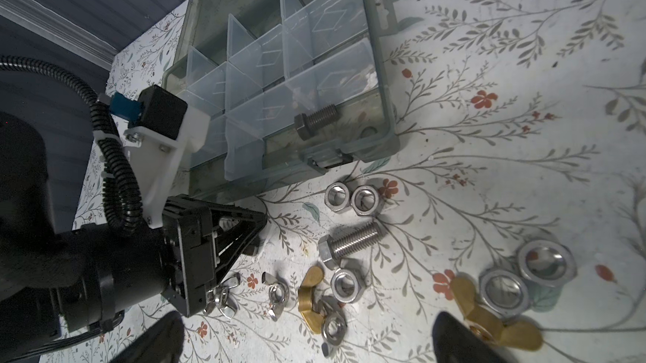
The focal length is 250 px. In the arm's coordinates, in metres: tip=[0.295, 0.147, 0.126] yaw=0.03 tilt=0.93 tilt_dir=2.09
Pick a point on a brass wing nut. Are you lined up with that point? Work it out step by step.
Brass wing nut: pixel (519, 335)
Spot straight below the gripper: (388, 296)
Offset right in the image ~ 0.074 m
Offset up in the image ~ -0.014 m
Image right, in the arm's axes = (cos(yaw), sin(yaw)) = (cos(0.03), sin(0.03)) = (1.000, 0.030)
Image up, in the arm's axes = (-sin(yaw), cos(yaw)) = (-0.030, 1.000)
Move = offset right * image right + offset up * image up = 0.074 * (1.000, 0.030) + (-0.014) * (-0.030, 1.000) = (0.074, -0.012) m
New position = tip + move = (0.295, 0.147) + (0.074, -0.012) = (0.369, 0.135) m
Distance to move = sqrt(0.074**2 + (-0.012)**2) = 0.075 m
Lined up (within 0.02 m)? 0.075 >= 0.02, so no
